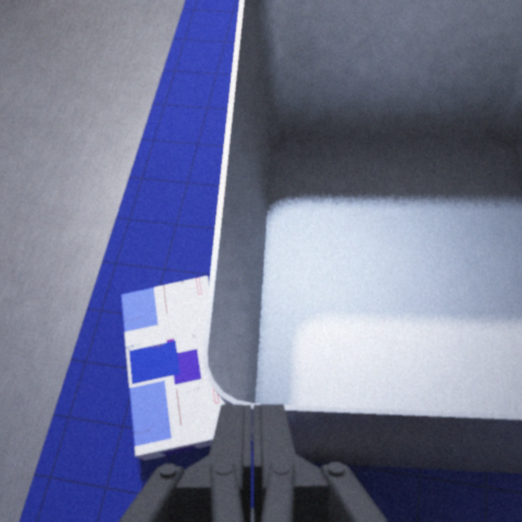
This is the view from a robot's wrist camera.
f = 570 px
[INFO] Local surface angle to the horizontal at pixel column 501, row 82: 90 degrees
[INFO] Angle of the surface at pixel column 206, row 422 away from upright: 90 degrees
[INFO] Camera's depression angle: 64 degrees
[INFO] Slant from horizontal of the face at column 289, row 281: 0 degrees
